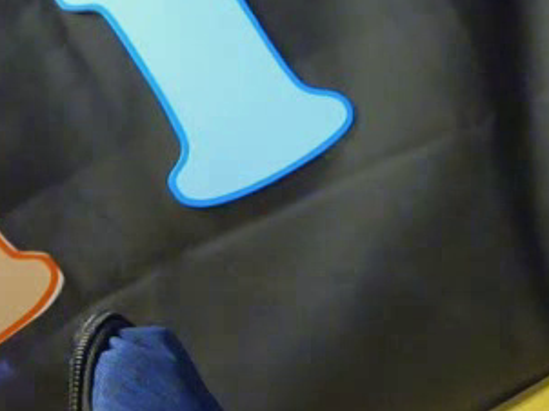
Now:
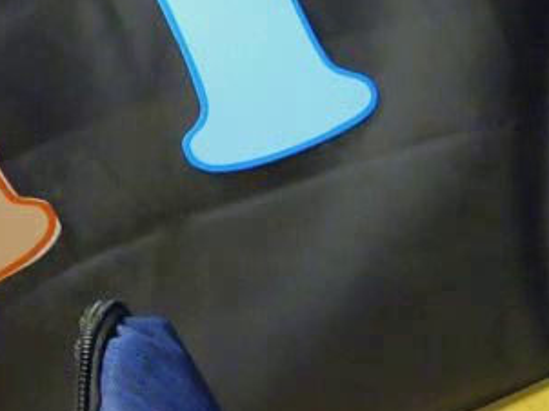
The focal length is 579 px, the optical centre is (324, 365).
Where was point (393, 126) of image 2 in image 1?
[373, 138]
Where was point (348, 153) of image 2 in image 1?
[332, 171]
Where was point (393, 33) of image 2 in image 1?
[360, 45]
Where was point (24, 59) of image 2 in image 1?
[1, 115]
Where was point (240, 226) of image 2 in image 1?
[237, 255]
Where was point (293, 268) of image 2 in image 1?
[295, 290]
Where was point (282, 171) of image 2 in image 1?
[271, 197]
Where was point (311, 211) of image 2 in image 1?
[304, 233]
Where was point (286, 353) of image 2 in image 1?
[300, 373]
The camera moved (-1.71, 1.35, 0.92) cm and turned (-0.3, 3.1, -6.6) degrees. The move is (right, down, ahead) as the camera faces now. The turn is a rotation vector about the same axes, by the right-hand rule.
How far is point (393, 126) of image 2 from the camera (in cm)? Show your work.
Same point in image 1: (373, 138)
Lens distortion: too large to triangulate
Depth ~ 44.9 cm
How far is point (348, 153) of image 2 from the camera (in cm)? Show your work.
Same point in image 1: (332, 171)
Lens distortion: too large to triangulate
Depth ~ 44.9 cm
